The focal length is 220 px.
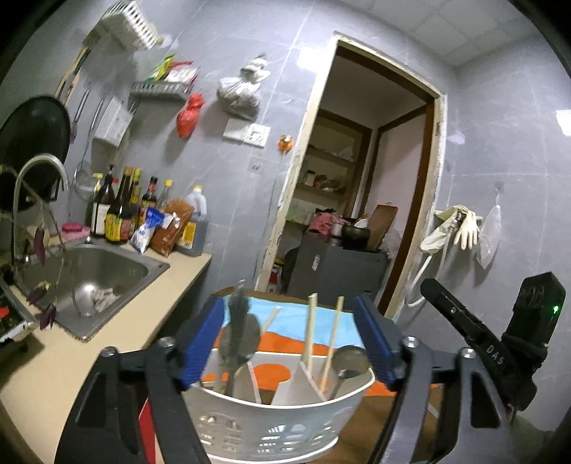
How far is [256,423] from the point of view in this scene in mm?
123

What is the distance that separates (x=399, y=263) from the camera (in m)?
1.074

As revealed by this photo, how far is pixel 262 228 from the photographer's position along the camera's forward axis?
2.828 ft

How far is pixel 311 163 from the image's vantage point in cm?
216.7

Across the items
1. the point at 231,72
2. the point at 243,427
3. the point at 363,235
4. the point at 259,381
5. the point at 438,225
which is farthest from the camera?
the point at 363,235

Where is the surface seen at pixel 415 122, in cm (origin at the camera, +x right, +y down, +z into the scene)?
(102.5, -94.5, 134.1)

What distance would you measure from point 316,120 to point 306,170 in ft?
1.858

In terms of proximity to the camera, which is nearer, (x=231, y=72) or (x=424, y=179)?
(x=231, y=72)

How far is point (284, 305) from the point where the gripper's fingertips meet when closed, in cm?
43.0

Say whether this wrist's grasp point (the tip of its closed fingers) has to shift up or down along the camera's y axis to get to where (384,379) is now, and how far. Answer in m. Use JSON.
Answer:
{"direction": "down", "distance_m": 0.019}

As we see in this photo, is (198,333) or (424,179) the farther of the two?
(424,179)

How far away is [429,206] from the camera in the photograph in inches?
37.53

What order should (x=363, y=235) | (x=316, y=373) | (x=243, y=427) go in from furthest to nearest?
(x=363, y=235), (x=316, y=373), (x=243, y=427)

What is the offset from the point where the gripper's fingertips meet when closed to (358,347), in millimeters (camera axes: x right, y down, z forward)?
(73, 74, 65)

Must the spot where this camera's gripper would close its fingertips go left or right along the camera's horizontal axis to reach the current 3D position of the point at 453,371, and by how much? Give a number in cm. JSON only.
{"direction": "right", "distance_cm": 6.8}

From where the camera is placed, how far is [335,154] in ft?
6.900

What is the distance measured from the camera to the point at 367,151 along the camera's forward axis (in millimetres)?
2059

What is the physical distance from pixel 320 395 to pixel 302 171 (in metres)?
2.146

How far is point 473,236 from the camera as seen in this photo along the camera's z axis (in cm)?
67.3

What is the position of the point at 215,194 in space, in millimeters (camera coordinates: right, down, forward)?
(-277, -180, 808)

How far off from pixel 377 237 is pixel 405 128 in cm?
99.0

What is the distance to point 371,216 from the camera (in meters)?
1.708

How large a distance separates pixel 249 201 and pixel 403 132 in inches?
60.41

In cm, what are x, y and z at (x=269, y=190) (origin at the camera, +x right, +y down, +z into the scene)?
(-6.5, -19.9, 83.9)

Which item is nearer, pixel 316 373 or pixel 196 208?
pixel 316 373

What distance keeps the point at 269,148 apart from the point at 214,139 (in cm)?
22.4

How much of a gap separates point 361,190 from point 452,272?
1433 millimetres
